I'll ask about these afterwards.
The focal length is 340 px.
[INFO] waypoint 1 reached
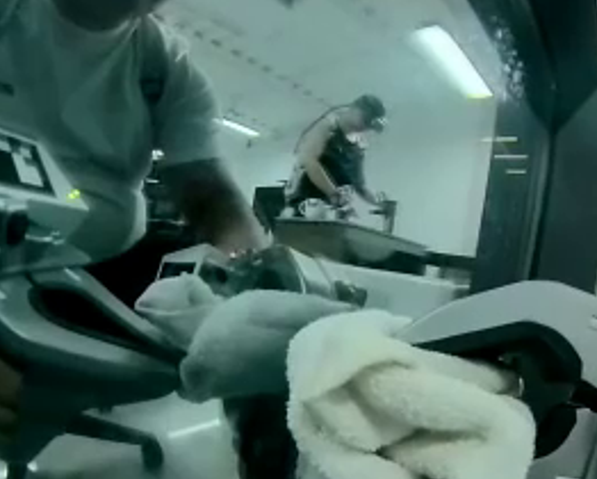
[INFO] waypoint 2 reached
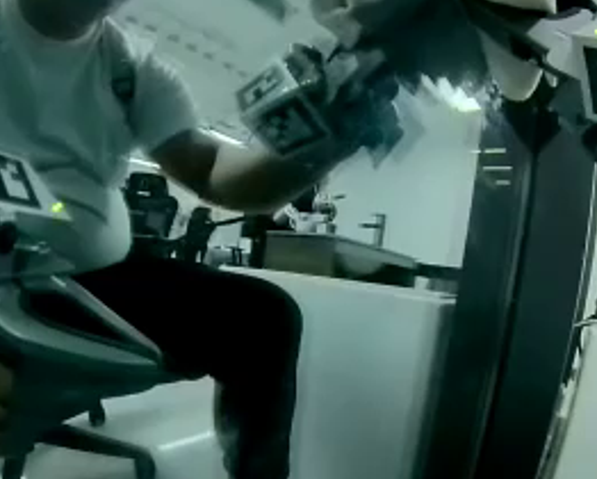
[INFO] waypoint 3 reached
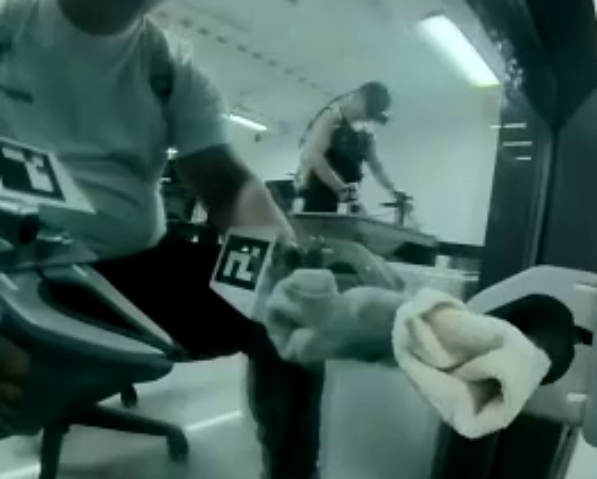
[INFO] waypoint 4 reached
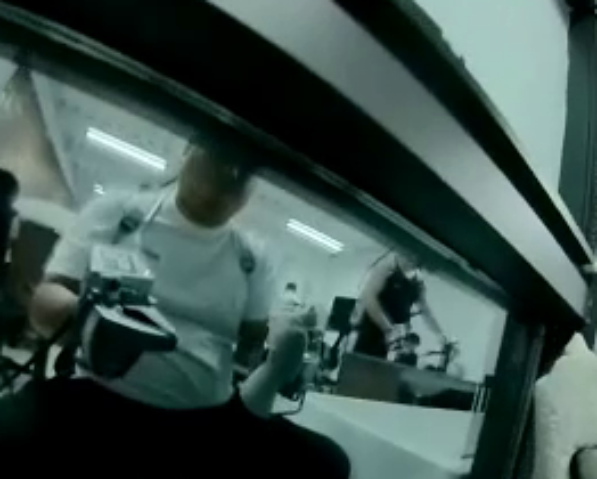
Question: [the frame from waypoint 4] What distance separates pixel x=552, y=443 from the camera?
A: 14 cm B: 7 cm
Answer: A: 14 cm

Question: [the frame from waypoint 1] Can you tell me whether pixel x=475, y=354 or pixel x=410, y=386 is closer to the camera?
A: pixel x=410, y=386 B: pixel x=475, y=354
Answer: A: pixel x=410, y=386

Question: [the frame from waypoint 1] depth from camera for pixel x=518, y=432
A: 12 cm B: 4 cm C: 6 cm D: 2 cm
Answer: C: 6 cm

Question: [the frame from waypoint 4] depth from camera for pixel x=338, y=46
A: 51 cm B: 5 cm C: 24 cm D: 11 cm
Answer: C: 24 cm

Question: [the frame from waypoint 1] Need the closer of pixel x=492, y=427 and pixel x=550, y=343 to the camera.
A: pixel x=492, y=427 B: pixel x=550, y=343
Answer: A: pixel x=492, y=427

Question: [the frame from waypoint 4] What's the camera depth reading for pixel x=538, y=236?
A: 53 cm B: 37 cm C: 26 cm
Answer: B: 37 cm

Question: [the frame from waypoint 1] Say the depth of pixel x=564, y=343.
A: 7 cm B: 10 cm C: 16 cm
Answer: B: 10 cm

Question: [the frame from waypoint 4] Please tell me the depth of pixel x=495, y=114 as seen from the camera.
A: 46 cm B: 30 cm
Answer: B: 30 cm

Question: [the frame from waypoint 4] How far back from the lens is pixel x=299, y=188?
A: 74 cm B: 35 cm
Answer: B: 35 cm

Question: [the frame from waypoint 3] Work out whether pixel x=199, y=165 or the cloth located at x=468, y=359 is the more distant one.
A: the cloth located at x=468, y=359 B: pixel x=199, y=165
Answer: B: pixel x=199, y=165

